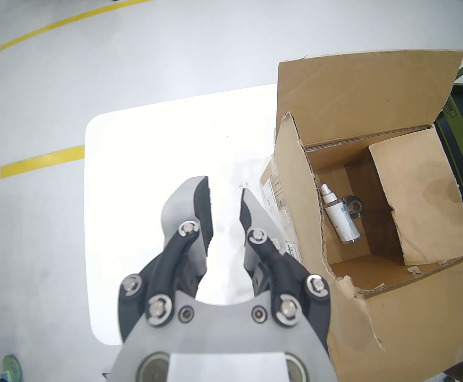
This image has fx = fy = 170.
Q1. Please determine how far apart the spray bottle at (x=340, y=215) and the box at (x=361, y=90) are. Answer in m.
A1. 0.250 m

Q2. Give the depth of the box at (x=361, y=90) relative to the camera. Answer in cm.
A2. Depth: 22.1 cm.

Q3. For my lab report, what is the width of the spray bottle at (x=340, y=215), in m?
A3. 0.039 m wide.

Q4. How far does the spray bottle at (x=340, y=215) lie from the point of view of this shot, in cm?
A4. 37.2 cm from the camera.

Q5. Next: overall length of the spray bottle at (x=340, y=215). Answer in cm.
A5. 13.9 cm or so.

